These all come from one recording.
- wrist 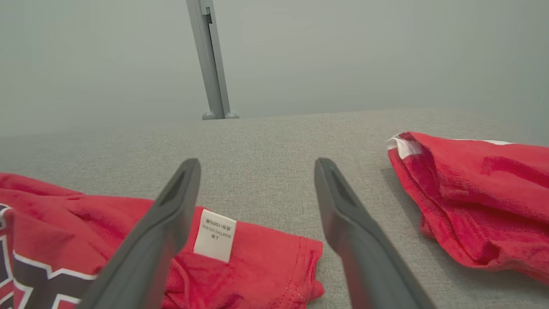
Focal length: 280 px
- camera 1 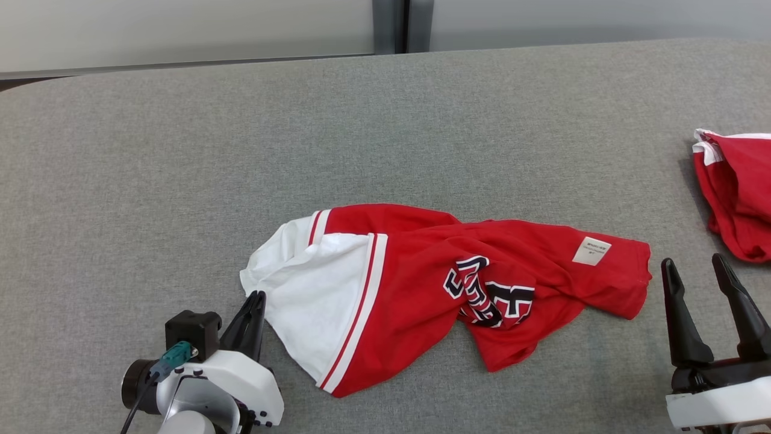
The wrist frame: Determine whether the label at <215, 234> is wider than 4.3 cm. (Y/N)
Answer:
N
